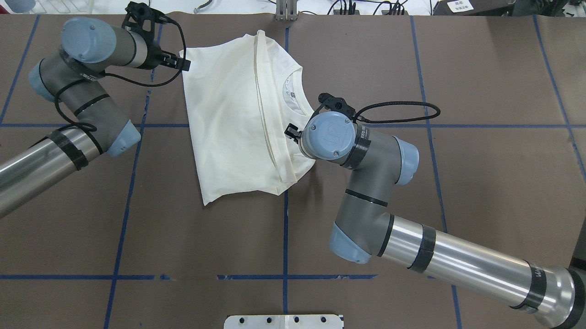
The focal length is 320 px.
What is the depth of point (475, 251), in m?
0.499
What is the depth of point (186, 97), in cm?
92.1
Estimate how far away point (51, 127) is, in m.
0.892
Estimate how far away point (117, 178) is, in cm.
83.5
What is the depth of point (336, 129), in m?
0.499
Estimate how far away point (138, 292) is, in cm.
74.0
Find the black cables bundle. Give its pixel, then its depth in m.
(396, 7), 1.127 m
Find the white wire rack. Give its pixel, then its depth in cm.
(41, 7), 115.7 cm
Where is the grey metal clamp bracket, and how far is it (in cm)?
(285, 10), 99.0 cm
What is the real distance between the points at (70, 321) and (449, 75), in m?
1.180
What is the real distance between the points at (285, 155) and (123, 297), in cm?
50.5
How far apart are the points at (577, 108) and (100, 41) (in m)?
1.217
